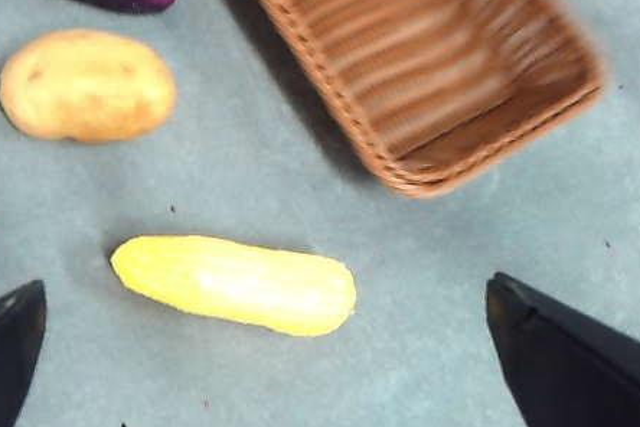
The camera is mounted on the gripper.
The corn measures 4 cm across.
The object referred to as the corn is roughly 13 cm long.
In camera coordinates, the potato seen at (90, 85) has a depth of 35 cm.
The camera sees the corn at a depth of 34 cm.
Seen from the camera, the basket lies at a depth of 52 cm.
